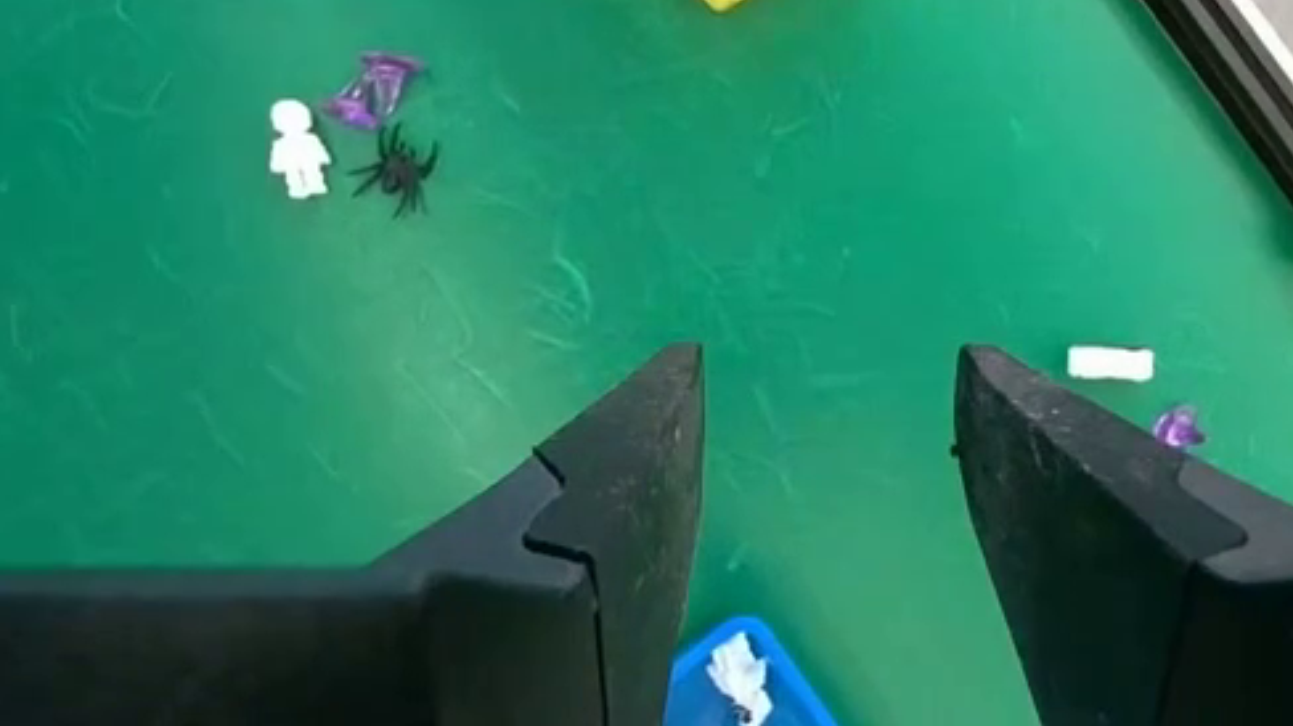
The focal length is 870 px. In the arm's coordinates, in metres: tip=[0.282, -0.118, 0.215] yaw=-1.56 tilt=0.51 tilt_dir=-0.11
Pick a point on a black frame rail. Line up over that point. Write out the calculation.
Black frame rail: pixel (1198, 41)
Spot straight below the gripper: (758, 379)
Gap right in the image: about 0.181 m
Gap up in the image: about 0.138 m
Image right, in the arm's axes = (cos(yaw), sin(yaw)) = (cos(-1.56), sin(-1.56)) = (0.011, -1.000)
Image up, in the arm's axes = (-sin(yaw), cos(yaw)) = (1.000, 0.011)
Move = gap right * image right + gap up * image up = 0.181 * (0.011, -1.000) + 0.138 * (1.000, 0.011) = (0.140, -0.179) m
Goal = tip + move = (0.282, -0.118) + (0.140, -0.179) = (0.422, -0.297) m
Length of the move = sqrt(0.140^2 + (-0.179)^2) = 0.227 m
Already lined up (within 0.02 m)? 0.227 >= 0.02, so no
